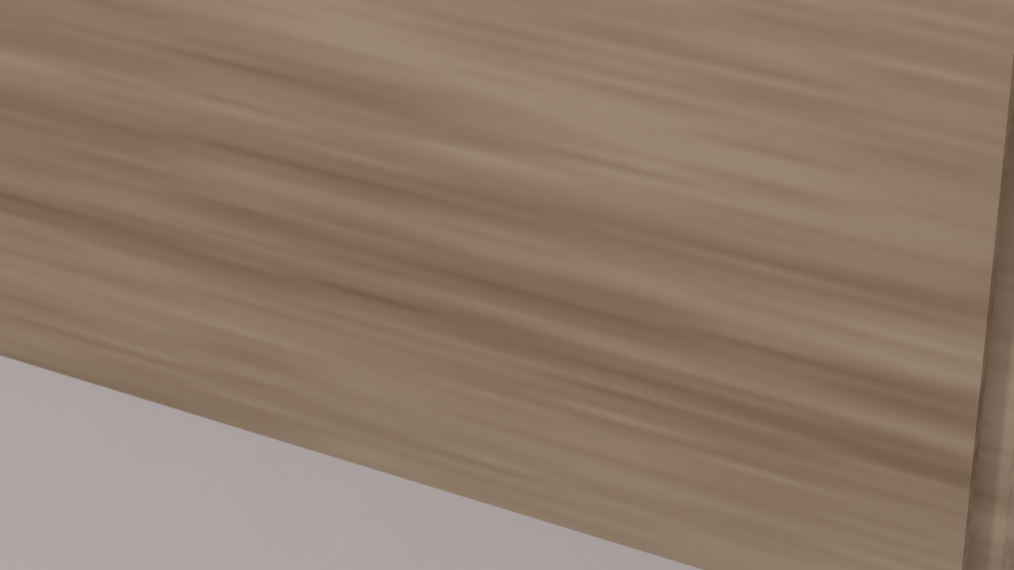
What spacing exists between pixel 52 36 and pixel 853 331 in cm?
19.9

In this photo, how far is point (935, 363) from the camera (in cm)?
55.5

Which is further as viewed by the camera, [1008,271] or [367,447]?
[367,447]

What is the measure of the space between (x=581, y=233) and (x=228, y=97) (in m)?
0.09

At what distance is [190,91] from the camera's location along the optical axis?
617mm

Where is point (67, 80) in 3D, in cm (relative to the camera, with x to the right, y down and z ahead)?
(-10.1, -4.7, 63.3)

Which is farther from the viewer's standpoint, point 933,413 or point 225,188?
point 225,188

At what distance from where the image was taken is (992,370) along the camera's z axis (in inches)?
21.78

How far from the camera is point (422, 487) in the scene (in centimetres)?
63.7

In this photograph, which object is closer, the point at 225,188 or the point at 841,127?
the point at 841,127

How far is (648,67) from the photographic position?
0.56 m

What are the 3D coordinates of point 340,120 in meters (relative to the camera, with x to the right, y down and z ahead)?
(-0.036, -0.036, 0.600)

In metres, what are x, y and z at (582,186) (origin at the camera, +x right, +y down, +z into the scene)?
(0.016, -0.021, 0.577)

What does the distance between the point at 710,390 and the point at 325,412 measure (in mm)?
103

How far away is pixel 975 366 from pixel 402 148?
0.13m

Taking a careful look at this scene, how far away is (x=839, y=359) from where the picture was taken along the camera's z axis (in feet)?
1.86

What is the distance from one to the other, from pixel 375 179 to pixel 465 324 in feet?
0.12

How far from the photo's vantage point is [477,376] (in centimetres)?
61.5

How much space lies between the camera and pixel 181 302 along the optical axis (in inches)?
25.53

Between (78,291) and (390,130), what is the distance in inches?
4.33

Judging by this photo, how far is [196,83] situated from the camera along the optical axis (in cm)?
61.5
